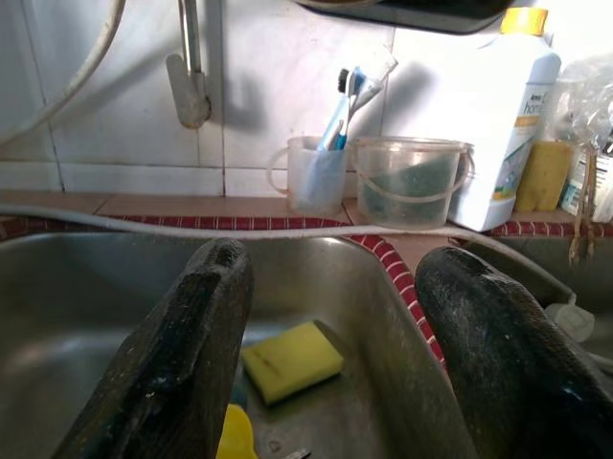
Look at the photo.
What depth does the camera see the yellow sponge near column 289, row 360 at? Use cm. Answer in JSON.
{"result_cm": 41.9}
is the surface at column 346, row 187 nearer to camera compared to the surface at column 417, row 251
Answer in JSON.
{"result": false}
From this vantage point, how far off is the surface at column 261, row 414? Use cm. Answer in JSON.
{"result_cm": 39.0}
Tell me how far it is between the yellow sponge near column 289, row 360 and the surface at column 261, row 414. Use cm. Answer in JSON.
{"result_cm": 6.1}
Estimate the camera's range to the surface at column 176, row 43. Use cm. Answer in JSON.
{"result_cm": 40.7}
